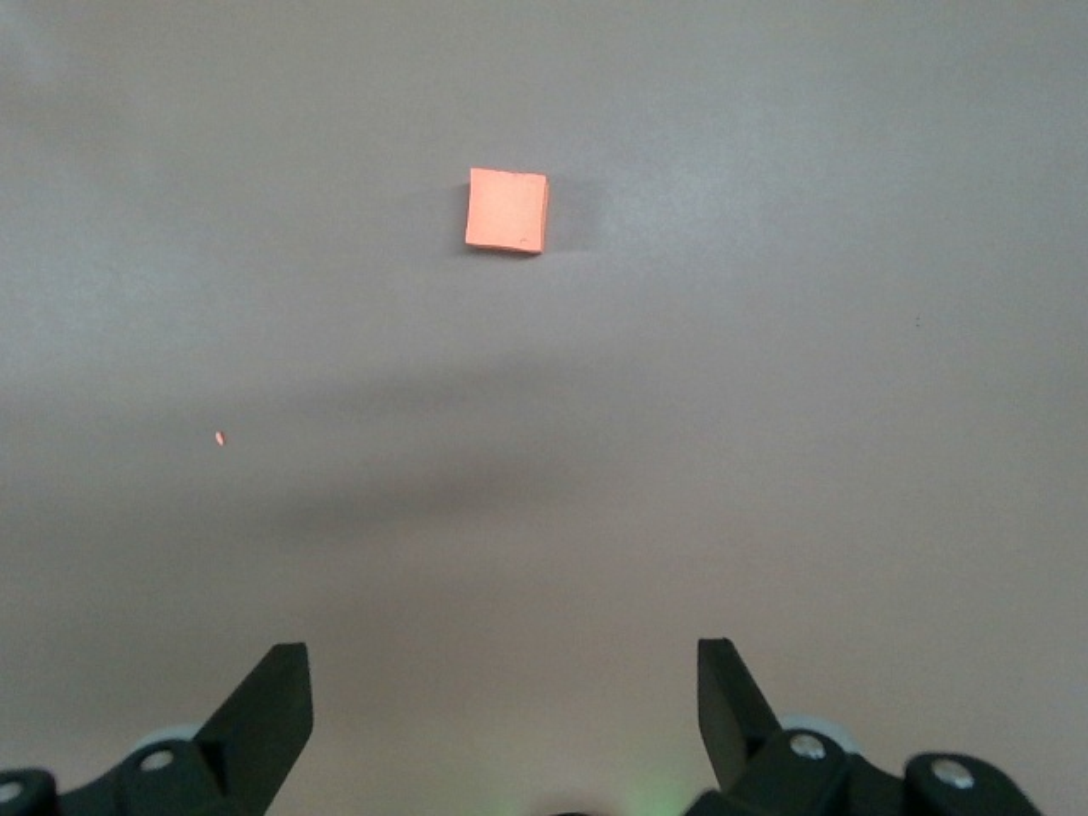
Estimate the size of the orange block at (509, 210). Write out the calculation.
Real span ≈ 6.5 cm
Opposite edges: (468, 207), (546, 214)
Span in pixels = sqrt((546 - 468)^2 + (214 - 207)^2) = 78 px
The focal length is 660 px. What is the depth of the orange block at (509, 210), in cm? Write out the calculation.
Depth = focal length * real span / span in pixels = 660 * 6.5 / 78 = 55.0 cm
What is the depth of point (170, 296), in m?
0.62
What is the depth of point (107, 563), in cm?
67.6
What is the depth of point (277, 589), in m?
0.68
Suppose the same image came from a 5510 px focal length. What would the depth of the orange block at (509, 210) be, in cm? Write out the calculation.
Depth = focal length * real span / span in pixels = 5510 * 6.5 / 78 = 459.2 cm
